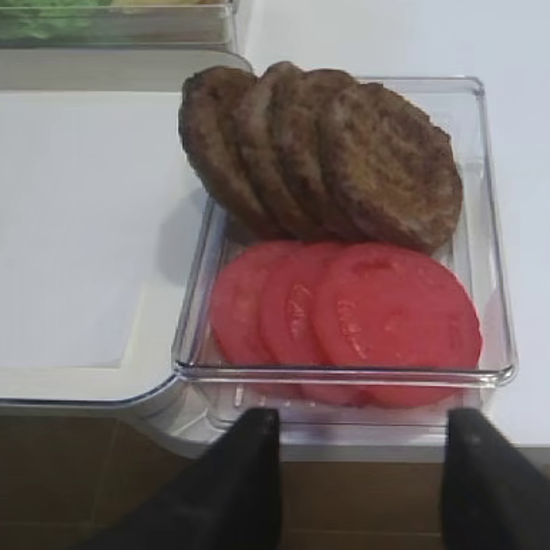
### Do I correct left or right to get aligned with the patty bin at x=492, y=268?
Right.

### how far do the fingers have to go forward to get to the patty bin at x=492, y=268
0.239 metres.

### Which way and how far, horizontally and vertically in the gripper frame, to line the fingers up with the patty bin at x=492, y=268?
Right 0.068 metres, down 0.042 metres.

